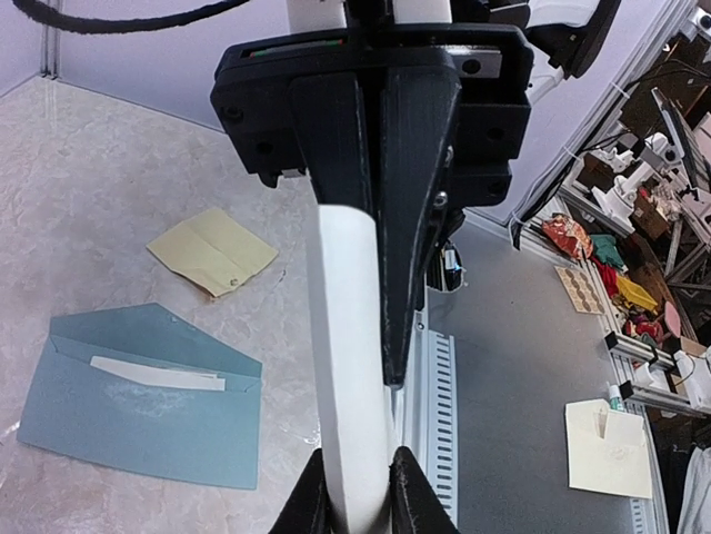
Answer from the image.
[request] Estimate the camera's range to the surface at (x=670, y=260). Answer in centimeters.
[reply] 272.6 centimeters
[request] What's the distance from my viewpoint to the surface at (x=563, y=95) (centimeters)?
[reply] 56.2 centimeters
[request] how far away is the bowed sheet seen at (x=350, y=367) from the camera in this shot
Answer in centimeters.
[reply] 7.2 centimeters
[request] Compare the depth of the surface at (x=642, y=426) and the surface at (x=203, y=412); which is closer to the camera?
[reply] the surface at (x=203, y=412)
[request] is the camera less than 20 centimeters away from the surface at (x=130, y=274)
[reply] no
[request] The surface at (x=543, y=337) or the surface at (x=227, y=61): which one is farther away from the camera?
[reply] the surface at (x=543, y=337)
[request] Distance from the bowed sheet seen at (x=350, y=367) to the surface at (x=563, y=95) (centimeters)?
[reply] 68.0 centimeters
